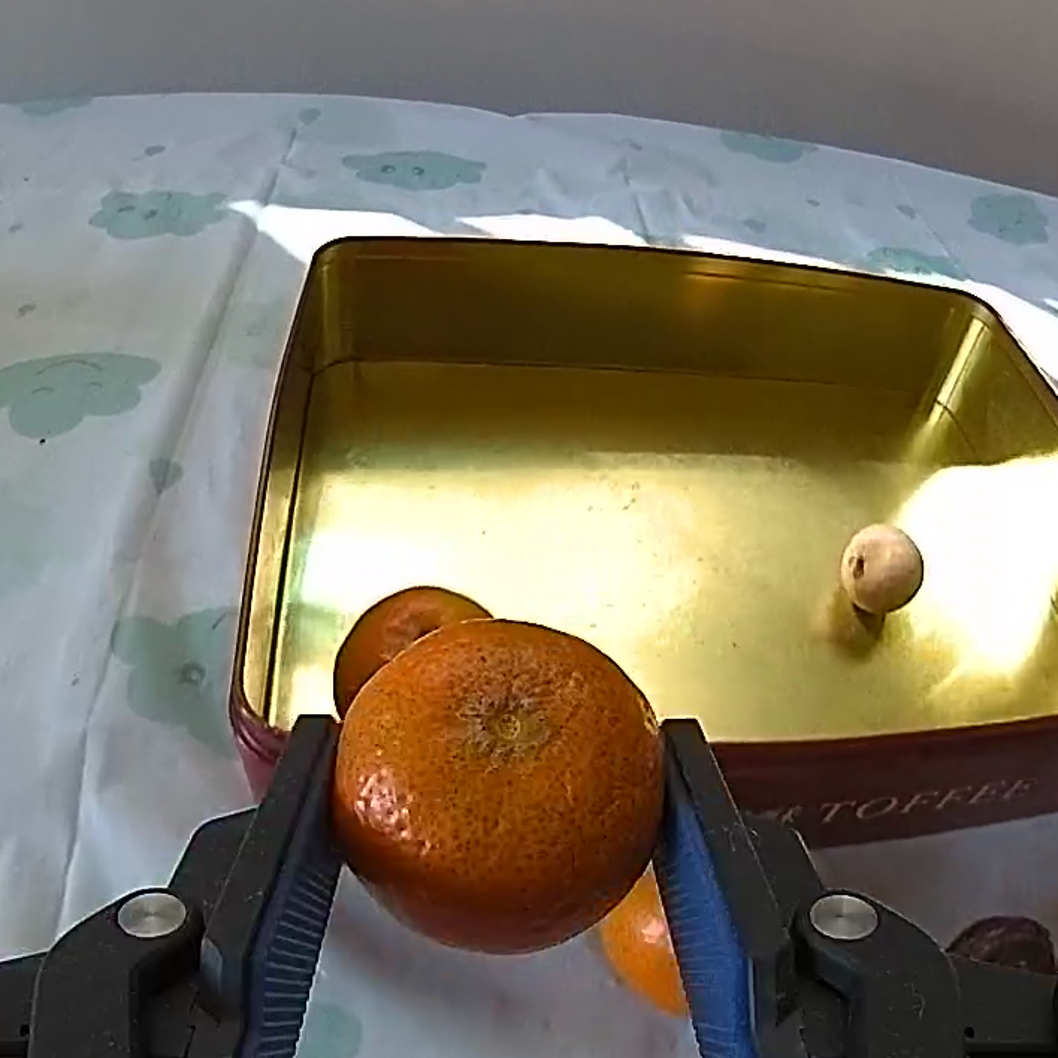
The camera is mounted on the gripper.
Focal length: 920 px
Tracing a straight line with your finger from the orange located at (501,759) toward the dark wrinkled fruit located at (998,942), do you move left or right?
right
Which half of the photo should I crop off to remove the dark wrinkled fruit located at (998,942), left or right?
right
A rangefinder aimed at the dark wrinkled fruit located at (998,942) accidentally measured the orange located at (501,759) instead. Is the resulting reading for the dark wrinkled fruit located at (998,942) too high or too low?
too low
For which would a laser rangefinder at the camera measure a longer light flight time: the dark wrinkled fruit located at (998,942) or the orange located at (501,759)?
the dark wrinkled fruit
